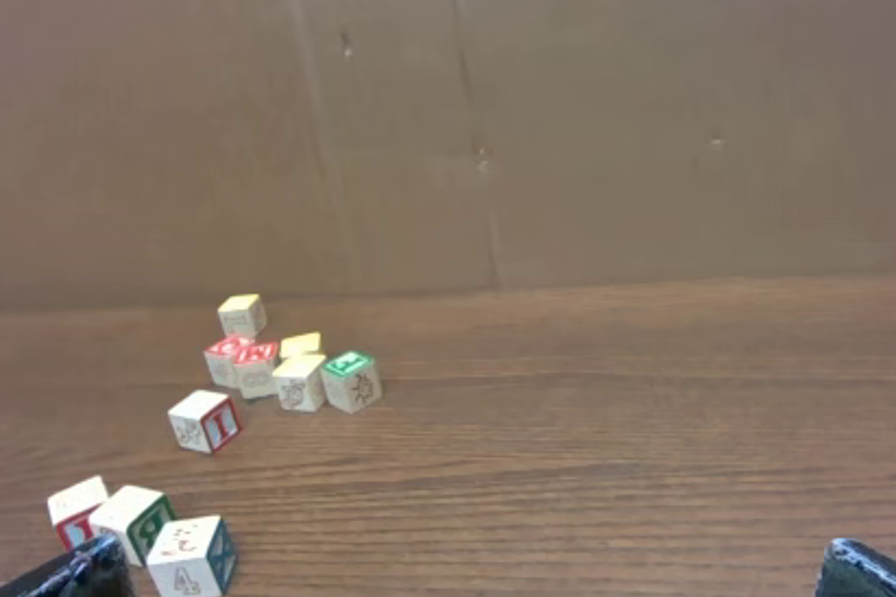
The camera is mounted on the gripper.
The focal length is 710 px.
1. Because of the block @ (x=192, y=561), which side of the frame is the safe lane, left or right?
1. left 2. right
2
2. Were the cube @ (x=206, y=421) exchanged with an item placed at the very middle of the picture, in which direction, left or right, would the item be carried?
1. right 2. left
2
